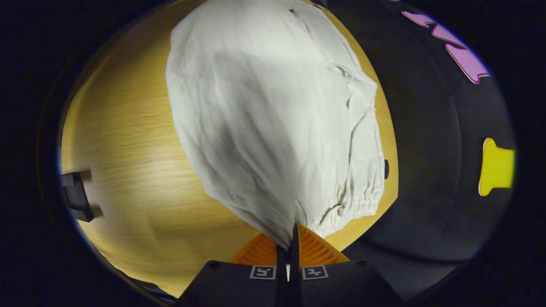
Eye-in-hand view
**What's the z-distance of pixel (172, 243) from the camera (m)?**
About 0.096 m.

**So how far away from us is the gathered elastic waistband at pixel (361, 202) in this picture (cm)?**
About 22.1 cm.

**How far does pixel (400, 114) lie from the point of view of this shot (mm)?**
About 356 mm.

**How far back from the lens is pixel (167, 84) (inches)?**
About 4.0 in.

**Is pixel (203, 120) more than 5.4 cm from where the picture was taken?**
Yes.

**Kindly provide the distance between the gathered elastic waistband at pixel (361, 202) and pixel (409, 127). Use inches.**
About 13.9 in.

